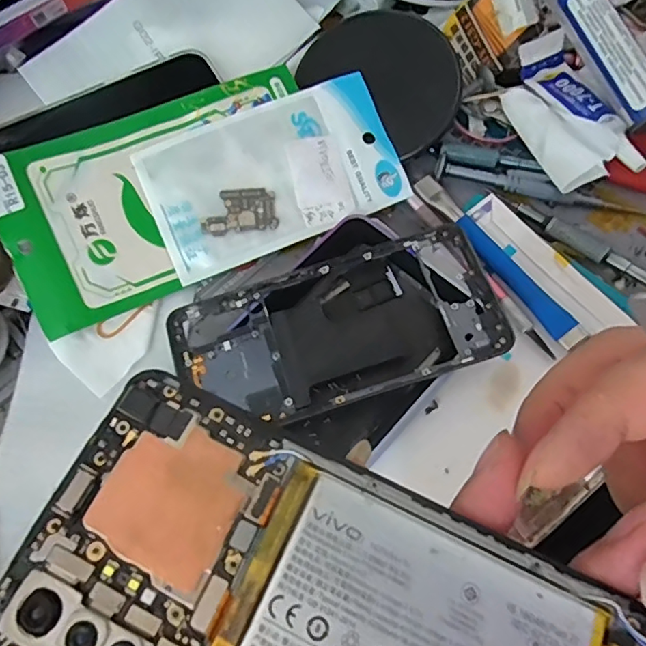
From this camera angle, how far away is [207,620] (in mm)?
121

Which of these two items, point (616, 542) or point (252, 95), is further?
point (252, 95)

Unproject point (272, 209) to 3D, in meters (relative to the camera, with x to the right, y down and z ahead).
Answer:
(-0.028, -0.064, 0.301)

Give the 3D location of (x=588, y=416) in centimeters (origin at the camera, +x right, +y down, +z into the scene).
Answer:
(6.5, 2.3, 13.0)

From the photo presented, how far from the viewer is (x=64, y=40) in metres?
0.313

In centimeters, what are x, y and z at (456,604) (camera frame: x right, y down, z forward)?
(3.1, 6.5, 12.3)

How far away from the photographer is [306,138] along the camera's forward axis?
303 millimetres

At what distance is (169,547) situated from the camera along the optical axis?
0.126 metres

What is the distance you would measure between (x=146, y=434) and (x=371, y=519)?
0.060 m

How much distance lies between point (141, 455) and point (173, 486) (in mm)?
11

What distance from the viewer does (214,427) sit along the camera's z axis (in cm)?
13.9

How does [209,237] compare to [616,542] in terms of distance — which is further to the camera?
[209,237]

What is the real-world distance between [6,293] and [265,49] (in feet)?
0.695

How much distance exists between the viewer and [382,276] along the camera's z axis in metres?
0.286

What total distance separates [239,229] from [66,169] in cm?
9.6

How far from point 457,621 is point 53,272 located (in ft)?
0.827

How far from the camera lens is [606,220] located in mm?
309

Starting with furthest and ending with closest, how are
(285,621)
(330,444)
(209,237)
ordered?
(209,237) → (330,444) → (285,621)

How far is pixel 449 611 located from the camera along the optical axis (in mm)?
122

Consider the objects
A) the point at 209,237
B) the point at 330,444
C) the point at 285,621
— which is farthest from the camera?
the point at 209,237

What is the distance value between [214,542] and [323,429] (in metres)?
0.135

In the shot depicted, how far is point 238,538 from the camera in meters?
0.128

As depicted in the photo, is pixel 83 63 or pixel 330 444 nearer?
pixel 330 444
